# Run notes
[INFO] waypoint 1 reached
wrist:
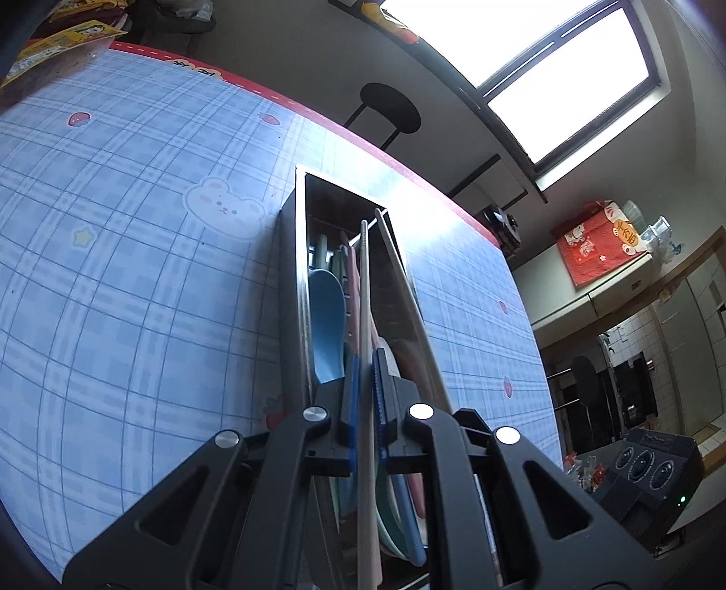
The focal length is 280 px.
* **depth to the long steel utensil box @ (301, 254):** 151 mm
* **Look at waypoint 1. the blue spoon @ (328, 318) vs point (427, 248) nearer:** the blue spoon @ (328, 318)
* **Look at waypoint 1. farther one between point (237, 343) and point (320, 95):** point (320, 95)
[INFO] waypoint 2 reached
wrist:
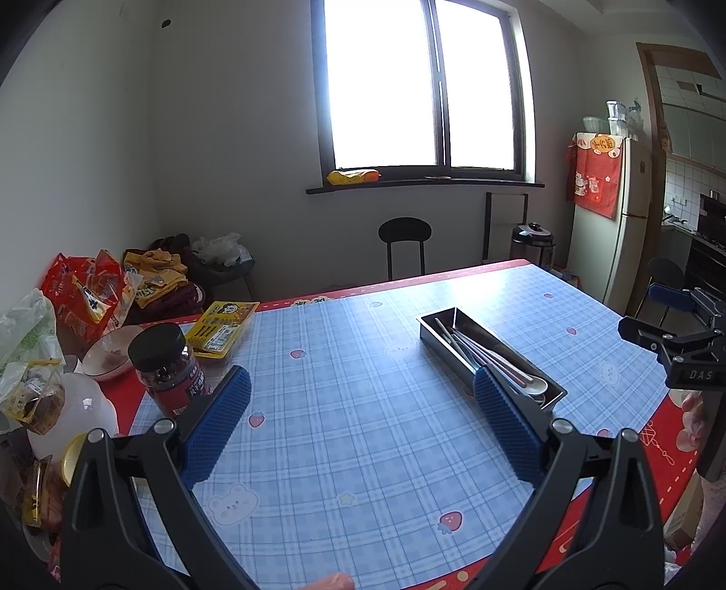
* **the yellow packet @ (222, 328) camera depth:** 502 mm
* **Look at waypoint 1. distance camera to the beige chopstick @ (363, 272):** 164 mm
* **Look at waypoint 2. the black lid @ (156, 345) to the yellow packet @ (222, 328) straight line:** 208 mm
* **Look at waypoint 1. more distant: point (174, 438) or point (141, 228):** point (141, 228)
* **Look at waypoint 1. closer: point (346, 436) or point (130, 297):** point (346, 436)
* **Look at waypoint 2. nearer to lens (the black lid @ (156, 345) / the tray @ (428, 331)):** the black lid
